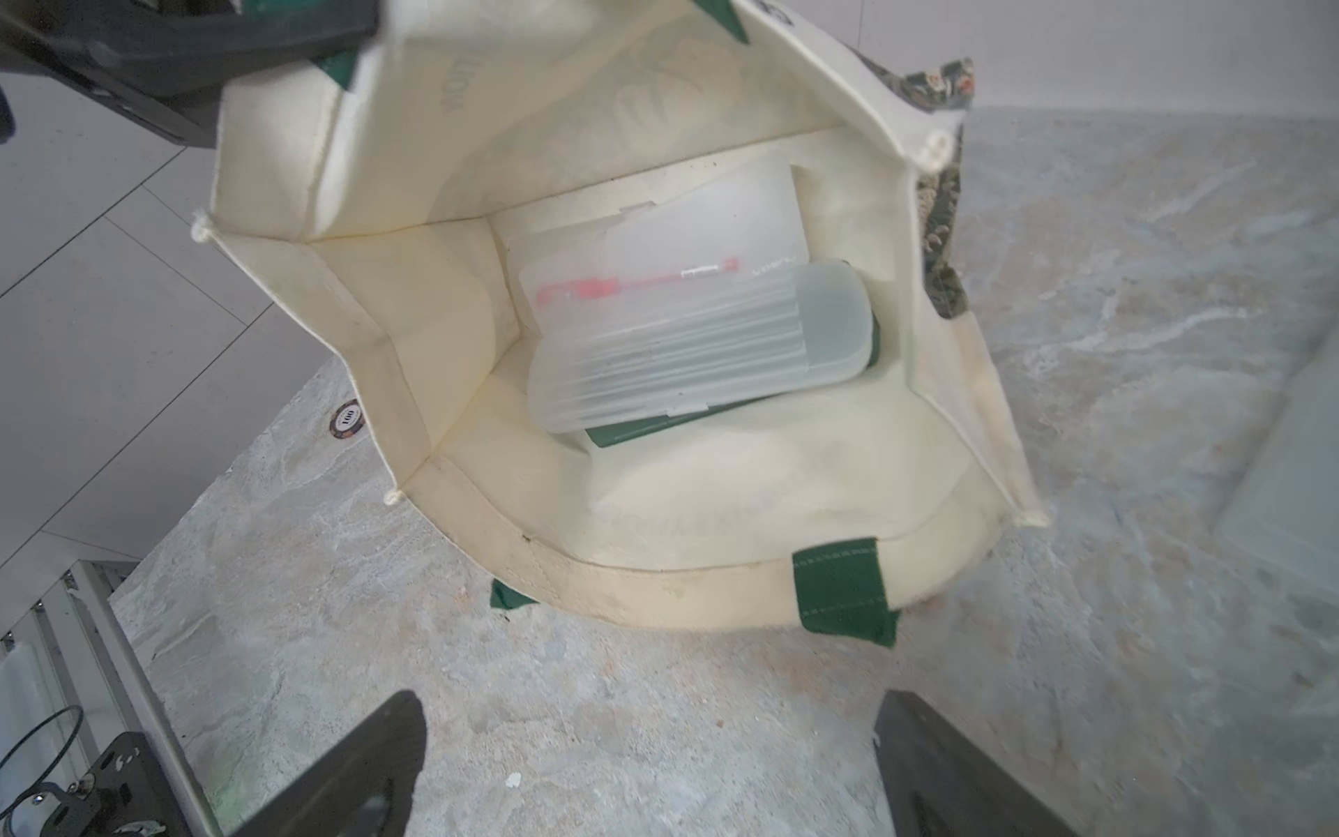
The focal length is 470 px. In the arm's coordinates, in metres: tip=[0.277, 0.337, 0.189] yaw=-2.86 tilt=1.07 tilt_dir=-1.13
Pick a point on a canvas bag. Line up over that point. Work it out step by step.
Canvas bag: pixel (689, 588)
Spot straight below the gripper: (751, 745)
Error right in the picture: about -0.022 m
Error up in the picture: about 0.067 m
Picture right, in the arm's axes = (cos(yaw), sin(yaw)) = (cos(-2.86), sin(-2.86)) = (-0.961, -0.278)
Picture up, in the arm's axes = (-sin(yaw), cos(yaw)) = (0.278, -0.961)
Move = error right * picture right + error up * picture up = -0.022 * (-0.961, -0.278) + 0.067 * (0.278, -0.961) = (0.040, -0.058) m
Target = tip + move = (0.277, 0.337) + (0.040, -0.058) = (0.317, 0.279) m
Length of the move = sqrt(0.040^2 + (-0.058)^2) = 0.070 m
Lined up to begin with (within 0.02 m)? 0.070 >= 0.02, so no
